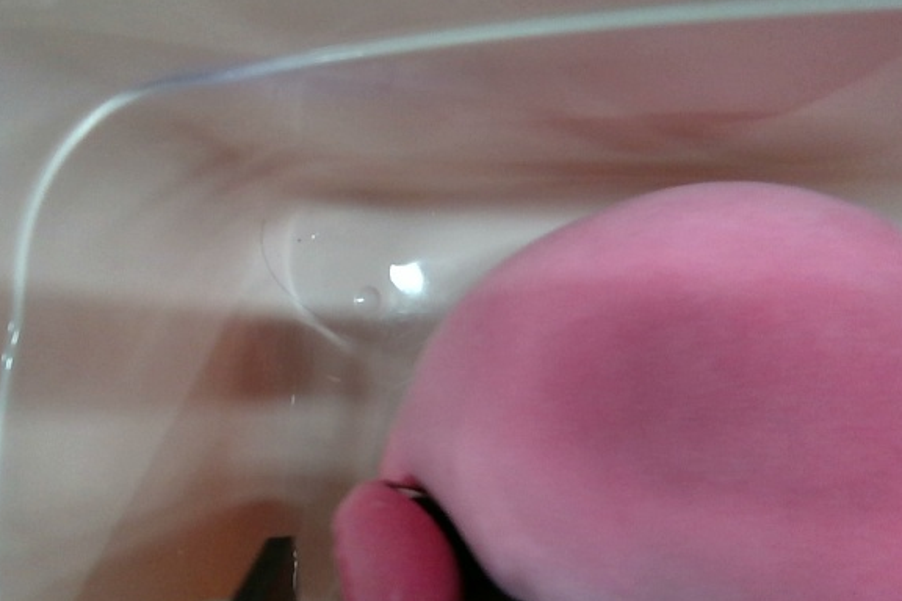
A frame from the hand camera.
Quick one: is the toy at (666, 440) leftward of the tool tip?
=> no
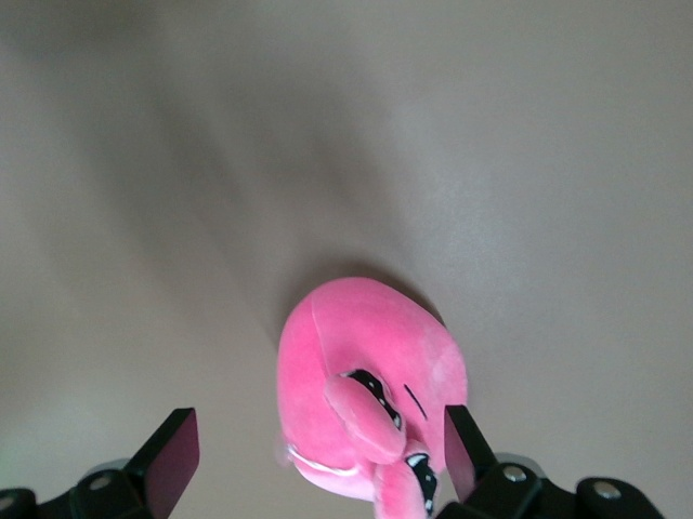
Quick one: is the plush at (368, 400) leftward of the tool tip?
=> no
